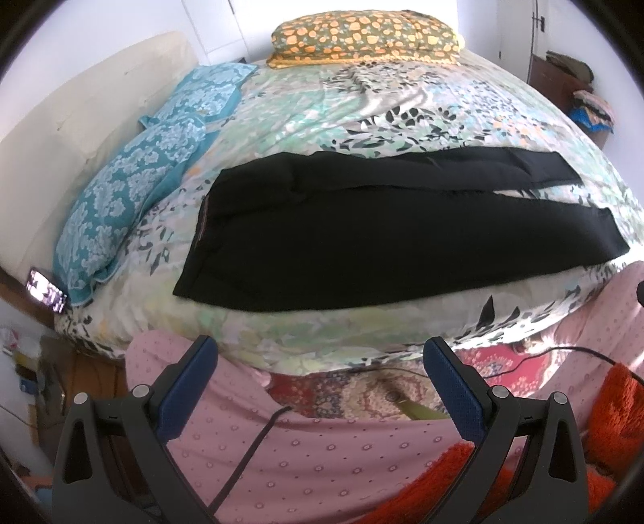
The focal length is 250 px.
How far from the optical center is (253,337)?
33.1cm

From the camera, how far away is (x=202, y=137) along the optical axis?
2.249ft

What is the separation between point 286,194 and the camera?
42.7 centimetres

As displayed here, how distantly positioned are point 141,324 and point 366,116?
725 millimetres

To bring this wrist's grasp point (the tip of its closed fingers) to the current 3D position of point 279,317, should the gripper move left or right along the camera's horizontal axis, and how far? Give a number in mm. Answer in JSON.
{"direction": "left", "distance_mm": 52}

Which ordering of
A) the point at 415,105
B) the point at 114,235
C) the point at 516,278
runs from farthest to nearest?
the point at 415,105, the point at 114,235, the point at 516,278

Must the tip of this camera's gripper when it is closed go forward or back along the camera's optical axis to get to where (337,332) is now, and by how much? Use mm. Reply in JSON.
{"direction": "forward", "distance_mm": 183}

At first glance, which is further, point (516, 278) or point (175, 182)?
point (175, 182)

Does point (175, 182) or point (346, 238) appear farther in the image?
point (175, 182)

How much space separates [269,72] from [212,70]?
12.65 inches

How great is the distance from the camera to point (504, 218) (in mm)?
326

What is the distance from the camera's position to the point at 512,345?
1.885 feet

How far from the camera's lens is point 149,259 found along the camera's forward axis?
18.05 inches

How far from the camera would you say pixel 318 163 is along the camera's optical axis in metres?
0.413

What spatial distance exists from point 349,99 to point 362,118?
0.152 metres

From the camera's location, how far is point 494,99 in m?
0.550

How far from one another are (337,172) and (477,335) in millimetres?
359

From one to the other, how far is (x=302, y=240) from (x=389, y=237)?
131mm

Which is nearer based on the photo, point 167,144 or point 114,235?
point 114,235

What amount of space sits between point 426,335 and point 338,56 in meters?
1.247

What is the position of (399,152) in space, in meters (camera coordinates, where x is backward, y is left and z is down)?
(-0.483, -0.177, -0.249)

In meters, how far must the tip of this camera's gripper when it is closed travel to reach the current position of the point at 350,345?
0.202

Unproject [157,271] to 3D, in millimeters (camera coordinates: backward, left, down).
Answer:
(-434, 331, 9)

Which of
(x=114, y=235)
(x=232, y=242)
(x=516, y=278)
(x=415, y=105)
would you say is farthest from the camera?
(x=415, y=105)

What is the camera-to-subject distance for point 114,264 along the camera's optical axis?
48.0cm

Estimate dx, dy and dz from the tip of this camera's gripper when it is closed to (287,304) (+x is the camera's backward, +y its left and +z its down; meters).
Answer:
(-0.203, 0.041, 0.016)

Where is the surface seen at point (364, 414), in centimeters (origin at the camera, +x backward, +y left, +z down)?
(-60.9, -13.1, 41.8)
